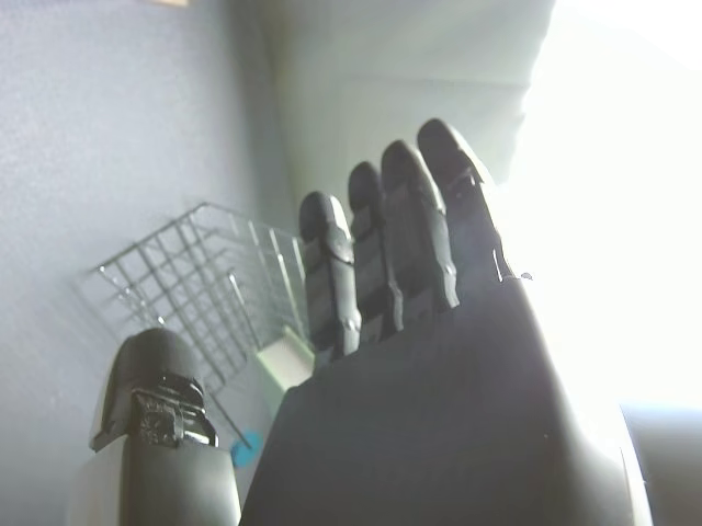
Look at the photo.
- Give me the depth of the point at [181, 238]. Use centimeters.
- 41.9 cm.
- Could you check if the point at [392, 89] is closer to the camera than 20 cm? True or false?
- False.
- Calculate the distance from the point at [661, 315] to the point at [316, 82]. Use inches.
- 20.5 in.
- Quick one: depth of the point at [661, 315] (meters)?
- 0.456 m.
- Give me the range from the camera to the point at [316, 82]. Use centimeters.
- 43.4 cm.
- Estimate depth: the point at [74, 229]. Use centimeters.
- 31.9 cm.
